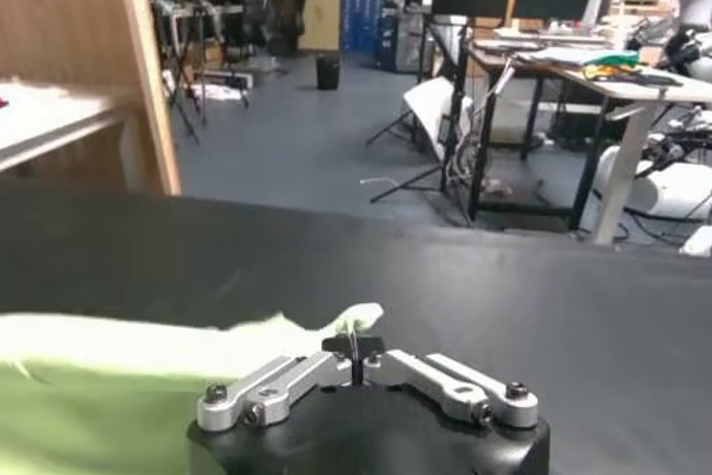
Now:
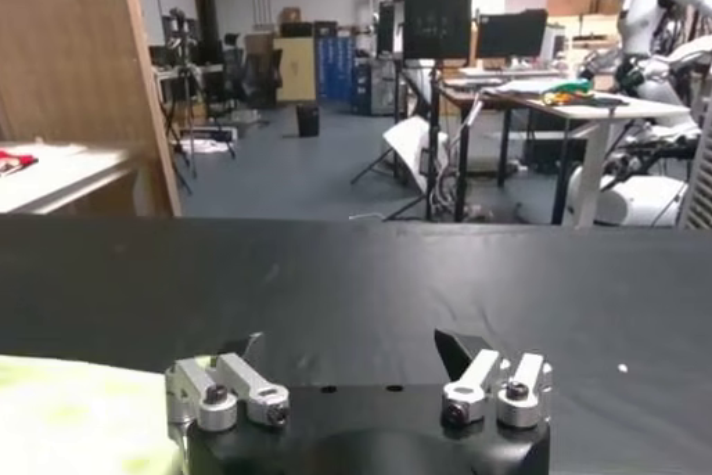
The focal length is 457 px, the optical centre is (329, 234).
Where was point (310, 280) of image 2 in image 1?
[274, 298]
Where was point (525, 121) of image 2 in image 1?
[558, 91]
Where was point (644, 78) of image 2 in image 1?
[700, 54]
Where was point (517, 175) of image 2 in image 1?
[542, 149]
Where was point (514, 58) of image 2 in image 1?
[554, 21]
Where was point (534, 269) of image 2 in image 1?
[560, 307]
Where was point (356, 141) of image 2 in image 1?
[376, 99]
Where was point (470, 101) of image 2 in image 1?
[500, 67]
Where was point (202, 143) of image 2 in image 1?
[215, 89]
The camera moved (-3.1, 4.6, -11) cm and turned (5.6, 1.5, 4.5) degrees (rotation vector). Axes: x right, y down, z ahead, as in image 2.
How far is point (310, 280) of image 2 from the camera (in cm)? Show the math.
Match in image 1: (274, 298)
Lens distortion: small
Without the rotation = (274, 298) rotated by (-5.6, -1.5, -4.5) degrees = (268, 349)
Disparity in y = 349 - 280 = 69 px
Pixels from centre = 349 - 234 = 115 px
Depth = (focal length * move down - pixels from centre * move ahead) / disparity = (457 * 4.6 - 115 * (-11)) / 69 = (2102.2 - (-1265)) / 69 = 3367.2 / 69 = 48.8 cm
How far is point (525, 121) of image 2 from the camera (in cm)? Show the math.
Match in image 1: (558, 91)
Lens distortion: small
Without the rotation = (558, 91) rotated by (-5.6, -1.5, -4.5) degrees = (528, 124)
Disparity in x = 528 - 525 = 3 px, too small to triangulate
Estimated depth: about 378.9 cm
